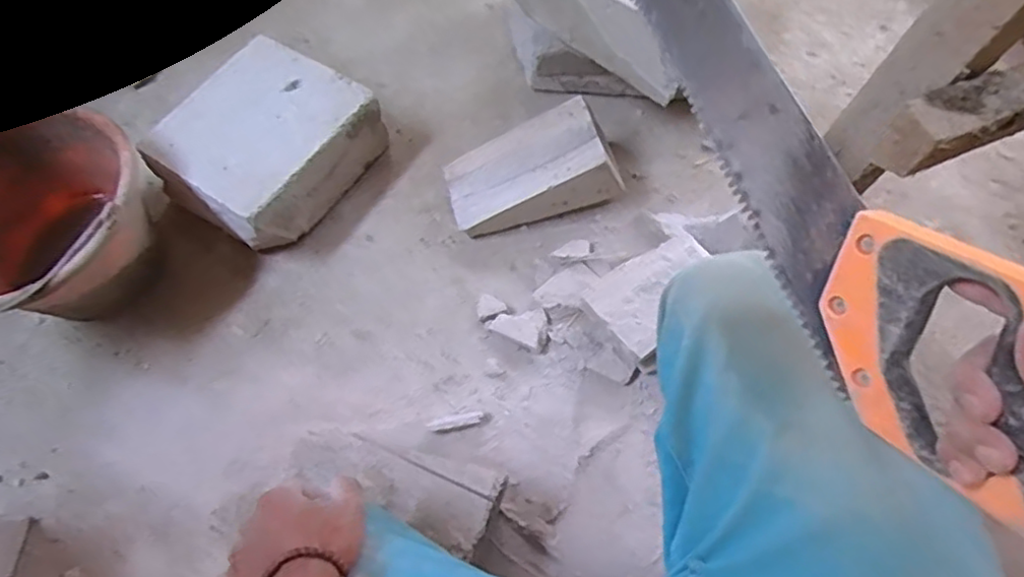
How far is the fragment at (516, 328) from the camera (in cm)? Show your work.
Endpoints: (487, 321), (543, 350)
Real size ≈ 7.5 cm
Apparent size = √((543 − 487)² + (350 − 321)²) = 63 px
Focal length ≈ 650 px
Depth = focal length × real size ÷ apparent size = 650 × 7.5 ÷ 63 = 77.4 cm
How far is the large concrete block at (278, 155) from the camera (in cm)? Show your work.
Endpoints: (194, 213), (337, 71)
Real size ≈ 26.1 cm
Apparent size = √((337 − 194)² + (213 − 71)²) = 202 px
Depth = focal length × real size ÷ apparent size = 650 × 26.1 ÷ 202 = 84.0 cm
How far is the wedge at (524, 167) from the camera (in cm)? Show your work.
Endpoints: (453, 214), (606, 142)
Real size ≈ 21.6 cm
Apparent size = √((606 − 453)² + (214 − 142)²) = 169 px
Depth = focal length × real size ÷ apparent size = 650 × 21.6 ÷ 169 = 83.1 cm
